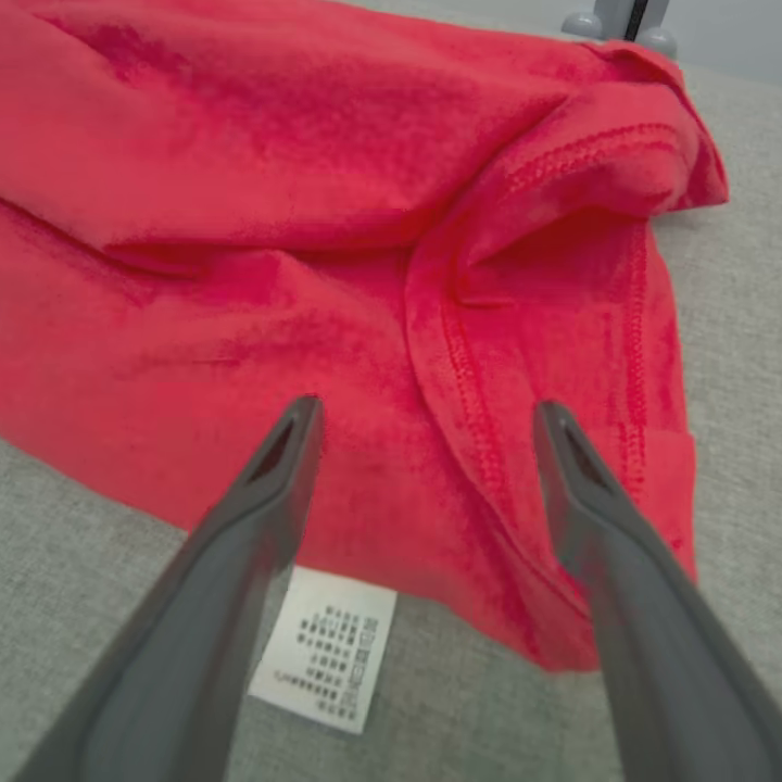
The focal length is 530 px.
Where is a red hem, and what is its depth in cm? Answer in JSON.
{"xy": [477, 413], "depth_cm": 13.5}
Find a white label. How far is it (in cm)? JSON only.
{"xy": [327, 646], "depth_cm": 11.7}
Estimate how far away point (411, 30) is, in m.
0.170
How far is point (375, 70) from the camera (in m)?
0.135
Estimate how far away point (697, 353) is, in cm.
15.6
